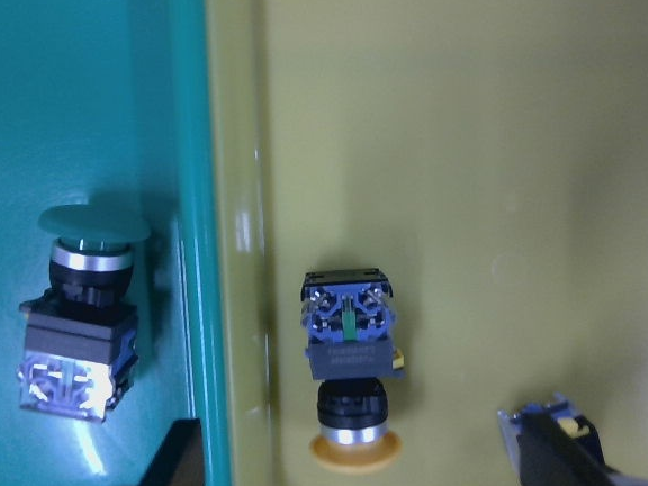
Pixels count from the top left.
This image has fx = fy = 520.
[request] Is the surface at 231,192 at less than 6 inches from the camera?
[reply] No.
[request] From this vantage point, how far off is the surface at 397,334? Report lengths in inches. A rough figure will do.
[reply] 9 inches.
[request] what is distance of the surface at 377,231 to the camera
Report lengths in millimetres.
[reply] 222 millimetres.
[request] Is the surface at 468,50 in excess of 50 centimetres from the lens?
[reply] No.
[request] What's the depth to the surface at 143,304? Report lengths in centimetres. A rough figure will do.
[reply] 22 centimetres.
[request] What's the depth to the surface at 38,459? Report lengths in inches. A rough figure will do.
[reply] 9 inches.
